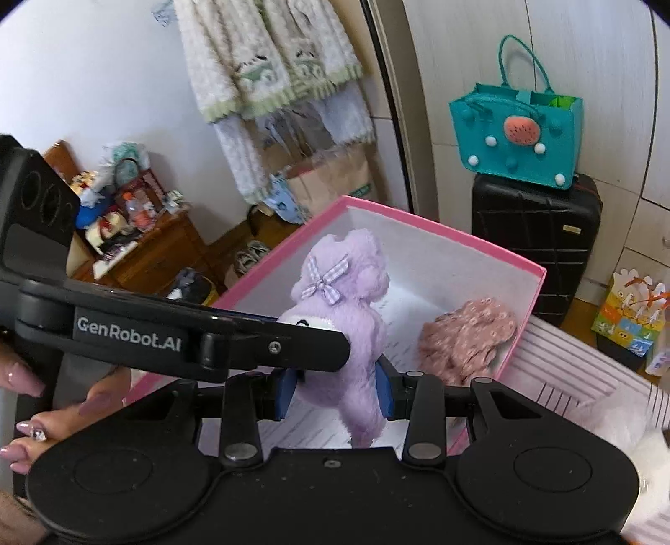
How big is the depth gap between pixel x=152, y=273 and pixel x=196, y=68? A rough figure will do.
422 mm

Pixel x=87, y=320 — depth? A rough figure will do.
69 mm

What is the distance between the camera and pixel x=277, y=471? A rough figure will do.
52 mm

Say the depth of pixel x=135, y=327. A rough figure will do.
78 mm

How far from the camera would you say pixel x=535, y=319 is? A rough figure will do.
279 mm

